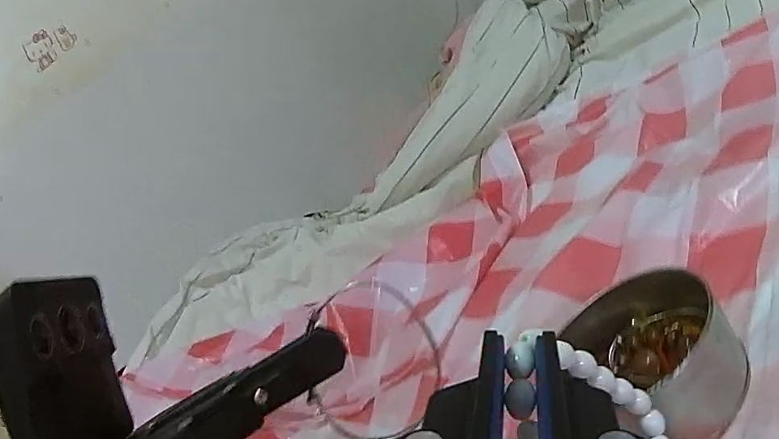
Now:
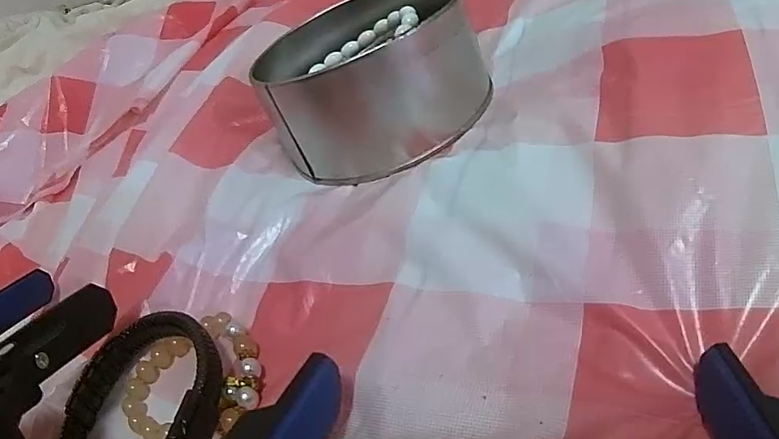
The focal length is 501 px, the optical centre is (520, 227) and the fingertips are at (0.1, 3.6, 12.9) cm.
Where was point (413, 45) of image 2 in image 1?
[689, 374]
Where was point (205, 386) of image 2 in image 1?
out of view
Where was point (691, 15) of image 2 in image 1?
out of view
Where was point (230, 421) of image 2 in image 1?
out of view
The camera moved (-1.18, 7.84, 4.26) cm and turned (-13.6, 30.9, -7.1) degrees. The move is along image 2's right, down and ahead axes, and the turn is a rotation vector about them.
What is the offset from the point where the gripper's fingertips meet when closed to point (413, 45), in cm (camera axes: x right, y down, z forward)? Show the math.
In image 1: (689, 374)
Lens distortion: too large to triangulate
Depth ≈ 16.6 cm
Right of the camera ≈ -3.8 cm
Down from the camera ≈ -6.4 cm
Offset = (right, down, depth) - fingertips = (-3.8, -6.4, 16.6) - (0.1, 3.6, 12.9) = (-3.9, -10.0, 3.7) cm
Would the fingertips close on that exact spot? no
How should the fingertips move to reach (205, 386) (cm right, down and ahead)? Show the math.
In image 1: out of view, so can't triangulate
Depth ≈ 12.0 cm
Right of the camera ≈ -9.2 cm
Down from the camera ≈ 4.6 cm
Offset = (right, down, depth) - fingertips = (-9.2, 4.6, 12.0) - (0.1, 3.6, 12.9) = (-9.3, 1.0, -0.9) cm
Would the fingertips close on that exact spot? no
